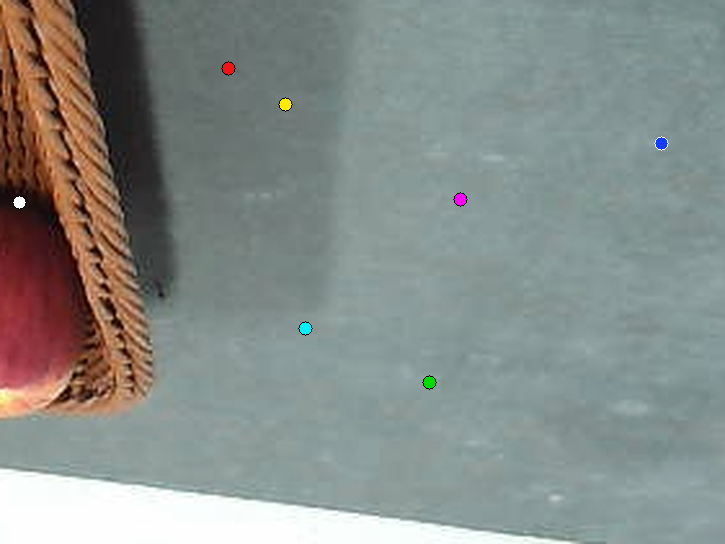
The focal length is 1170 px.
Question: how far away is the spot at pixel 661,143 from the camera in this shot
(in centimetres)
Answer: 36.9

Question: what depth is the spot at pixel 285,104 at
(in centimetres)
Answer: 36.1

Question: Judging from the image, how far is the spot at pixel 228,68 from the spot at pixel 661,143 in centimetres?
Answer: 13.5

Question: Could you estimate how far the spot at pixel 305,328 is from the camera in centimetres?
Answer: 51.0

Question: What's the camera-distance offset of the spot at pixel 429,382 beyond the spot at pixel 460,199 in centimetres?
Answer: 14.7

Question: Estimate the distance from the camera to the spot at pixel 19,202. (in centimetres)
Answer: 39.1

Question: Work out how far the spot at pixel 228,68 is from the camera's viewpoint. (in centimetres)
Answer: 34.5

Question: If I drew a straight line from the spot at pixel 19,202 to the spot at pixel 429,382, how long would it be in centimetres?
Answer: 23.1

